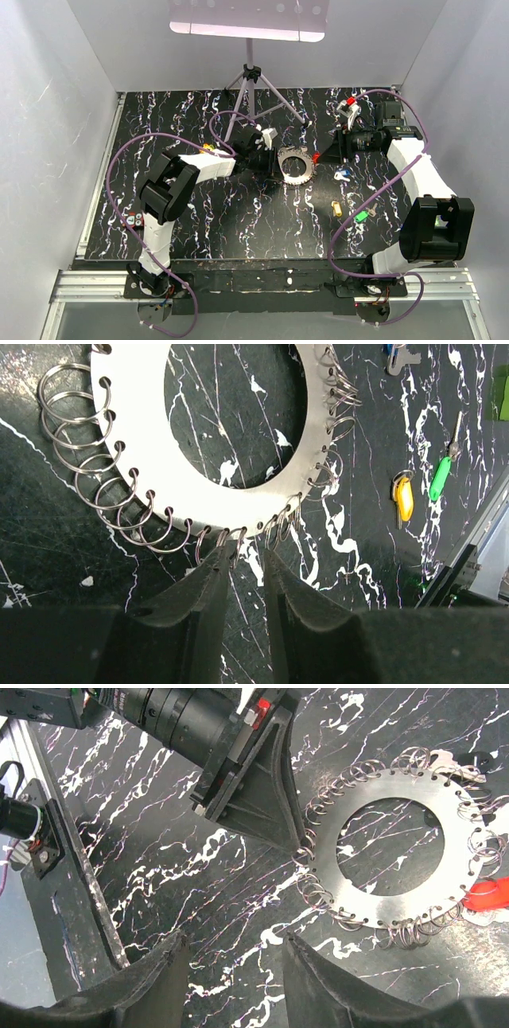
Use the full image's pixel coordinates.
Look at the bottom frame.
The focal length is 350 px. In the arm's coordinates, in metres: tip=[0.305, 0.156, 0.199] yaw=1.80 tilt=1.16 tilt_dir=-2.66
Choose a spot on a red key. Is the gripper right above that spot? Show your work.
Red key: pixel (496, 893)
Where the gripper would land: (341, 956)
Offset right in the image ≈ 0.118 m
Offset up in the image ≈ 0.041 m
Image right, in the arm's axes = (cos(yaw), sin(yaw)) = (cos(1.80), sin(1.80)) = (-0.227, 0.974)
Image up, in the arm's axes = (-sin(yaw), cos(yaw)) = (-0.974, -0.227)
Move = offset right × image right + offset up × image up = 0.118 × (-0.227, 0.974) + 0.041 × (-0.974, -0.227) = (-0.067, 0.106) m
Goal = tip + move = (0.305, 0.156) + (-0.067, 0.106) = (0.238, 0.262) m
Distance to move = √((-0.067)² + 0.106²) = 0.125 m
Lined up (within 0.02 m)? 0.125 ≥ 0.02, so no
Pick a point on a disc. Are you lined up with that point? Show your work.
Disc: pixel (449, 893)
Where the gripper would land: (341, 956)
Offset right in the image ≈ 0.090 m
Offset up in the image ≈ 0.045 m
Image right, in the arm's axes = (cos(yaw), sin(yaw)) = (cos(1.80), sin(1.80)) = (-0.227, 0.974)
Image up, in the arm's axes = (-sin(yaw), cos(yaw)) = (-0.974, -0.227)
Move = offset right × image right + offset up × image up = 0.090 × (-0.227, 0.974) + 0.045 × (-0.974, -0.227) = (-0.064, 0.077) m
Goal = tip + move = (0.305, 0.156) + (-0.064, 0.077) = (0.241, 0.233) m
Distance to move = √((-0.064)² + 0.077²) = 0.100 m
Lined up (within 0.02 m)? 0.100 ≥ 0.02, so no
